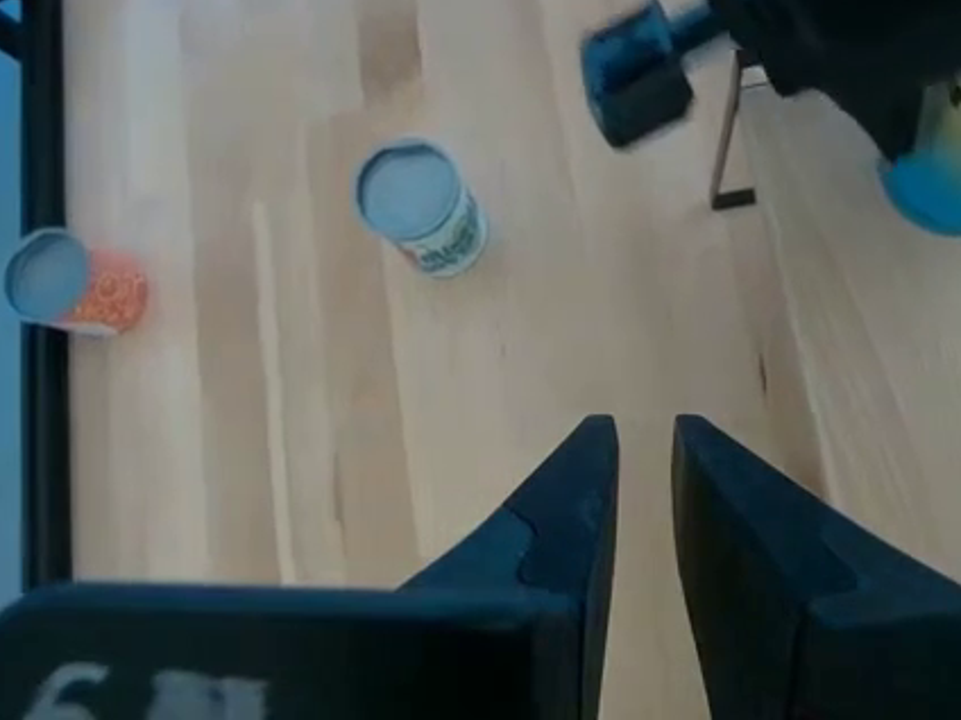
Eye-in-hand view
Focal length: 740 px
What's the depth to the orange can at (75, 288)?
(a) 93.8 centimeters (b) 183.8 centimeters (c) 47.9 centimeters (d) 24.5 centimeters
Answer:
c
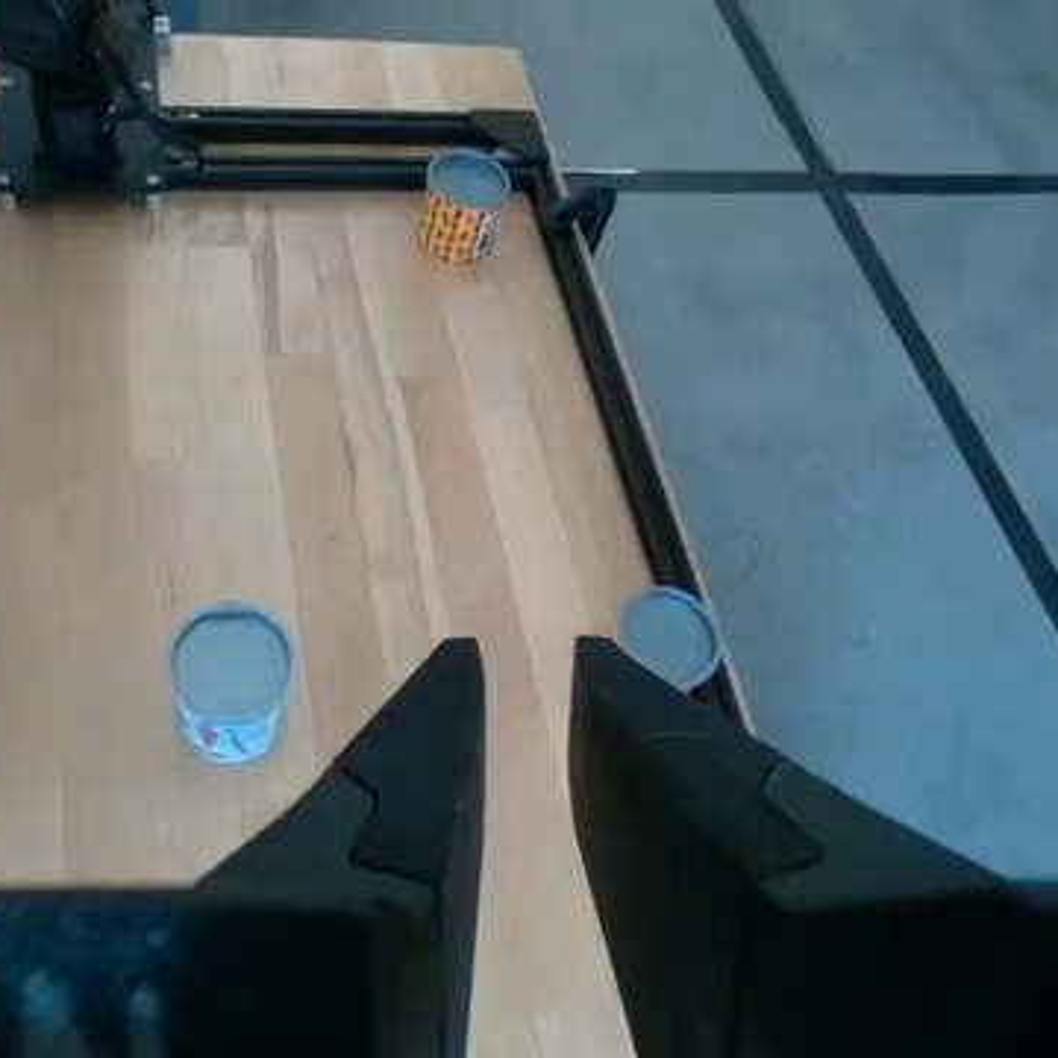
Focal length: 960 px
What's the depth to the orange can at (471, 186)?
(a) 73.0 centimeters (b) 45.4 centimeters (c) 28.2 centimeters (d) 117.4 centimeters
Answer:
a
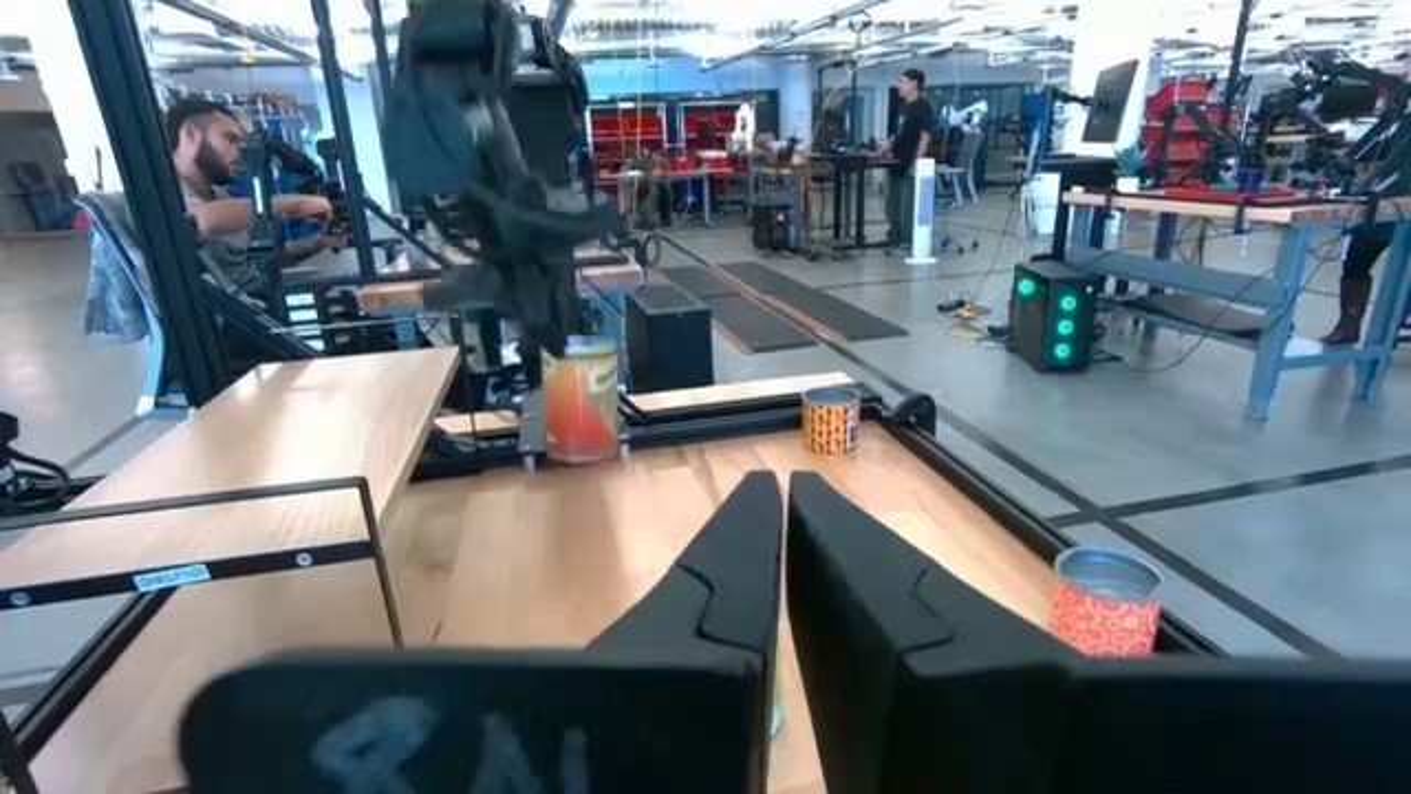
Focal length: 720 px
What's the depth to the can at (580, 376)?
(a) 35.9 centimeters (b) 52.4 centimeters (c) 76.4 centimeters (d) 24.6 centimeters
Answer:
c
